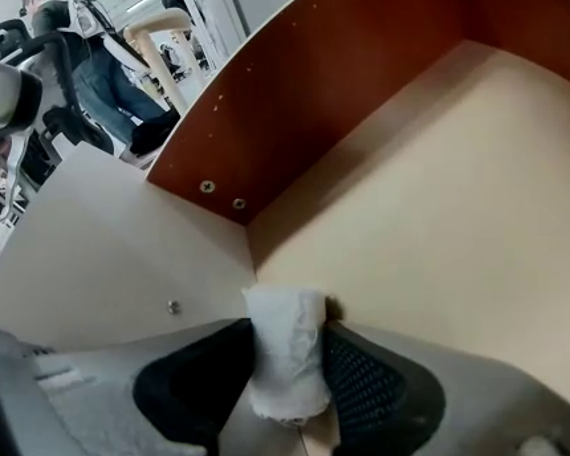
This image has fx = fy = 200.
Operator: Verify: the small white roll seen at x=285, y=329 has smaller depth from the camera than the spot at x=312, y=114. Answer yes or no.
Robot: Yes.
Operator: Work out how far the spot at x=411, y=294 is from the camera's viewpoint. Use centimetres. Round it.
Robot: 9 cm.
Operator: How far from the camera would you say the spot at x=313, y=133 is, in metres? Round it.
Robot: 0.14 m.
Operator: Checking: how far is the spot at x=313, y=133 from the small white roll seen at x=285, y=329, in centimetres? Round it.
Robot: 13 cm.
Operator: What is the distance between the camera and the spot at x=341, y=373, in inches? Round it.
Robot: 3 in.
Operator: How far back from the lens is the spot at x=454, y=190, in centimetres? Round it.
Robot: 9 cm.
